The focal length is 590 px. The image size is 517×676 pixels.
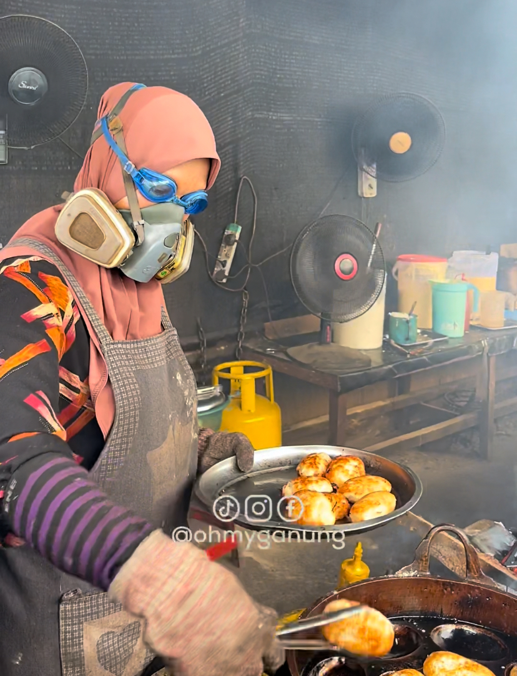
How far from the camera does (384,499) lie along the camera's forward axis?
1875 mm

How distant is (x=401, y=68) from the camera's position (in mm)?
4984

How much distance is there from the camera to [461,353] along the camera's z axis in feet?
14.4

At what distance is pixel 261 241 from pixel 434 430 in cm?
211

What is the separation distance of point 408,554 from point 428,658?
1.33 meters

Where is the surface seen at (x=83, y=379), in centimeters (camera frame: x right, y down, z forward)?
(-45, 11, 151)

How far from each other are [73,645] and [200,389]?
194 cm

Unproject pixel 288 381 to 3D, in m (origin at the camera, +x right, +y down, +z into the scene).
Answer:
(0.24, 0.35, 4.71)

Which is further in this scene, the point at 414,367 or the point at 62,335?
the point at 414,367

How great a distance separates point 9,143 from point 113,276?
1.70 meters

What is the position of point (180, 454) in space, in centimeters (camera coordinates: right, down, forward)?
(-24, 35, 178)

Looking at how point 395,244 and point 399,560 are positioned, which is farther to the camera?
point 395,244

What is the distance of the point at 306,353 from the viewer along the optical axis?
420 centimetres

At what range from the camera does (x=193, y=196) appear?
1.65 m

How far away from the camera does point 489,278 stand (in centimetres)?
504

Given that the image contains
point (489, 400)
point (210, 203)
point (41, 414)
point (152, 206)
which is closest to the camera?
point (41, 414)

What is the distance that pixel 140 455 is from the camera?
1602 millimetres

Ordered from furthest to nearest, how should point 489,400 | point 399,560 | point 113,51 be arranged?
point 489,400 > point 113,51 > point 399,560

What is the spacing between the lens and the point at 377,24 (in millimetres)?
4719

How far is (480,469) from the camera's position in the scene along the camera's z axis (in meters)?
4.91

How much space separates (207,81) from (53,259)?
279cm

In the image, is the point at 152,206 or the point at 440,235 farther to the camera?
the point at 440,235

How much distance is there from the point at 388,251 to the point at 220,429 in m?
2.68
